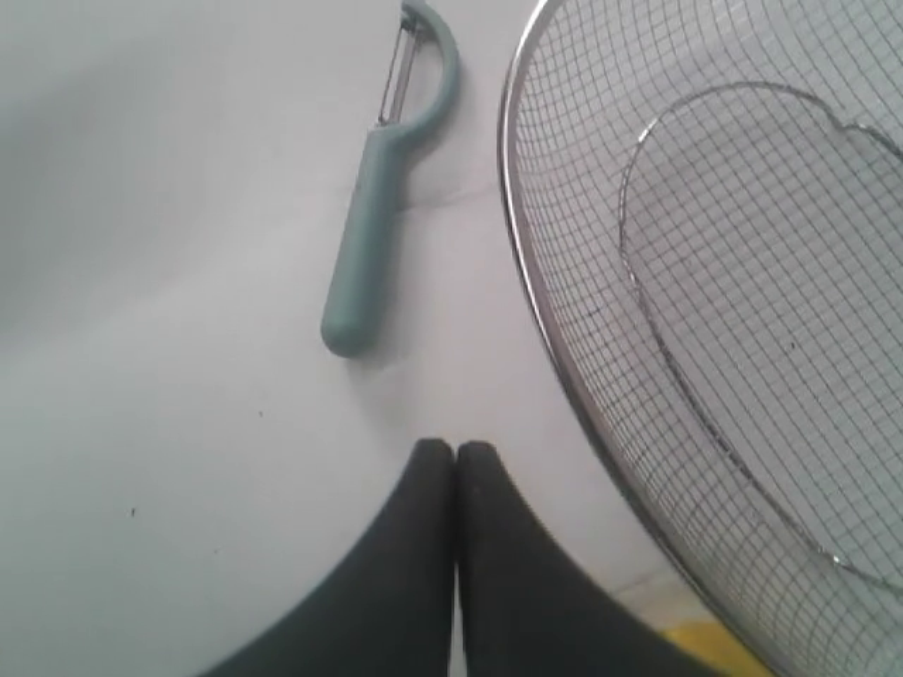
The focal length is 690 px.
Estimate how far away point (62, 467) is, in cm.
30.4
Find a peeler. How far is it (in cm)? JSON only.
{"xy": [356, 303], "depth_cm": 28.2}
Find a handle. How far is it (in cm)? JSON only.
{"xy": [349, 330], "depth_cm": 27.9}
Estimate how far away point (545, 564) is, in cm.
8.0
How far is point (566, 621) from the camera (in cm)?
6.8
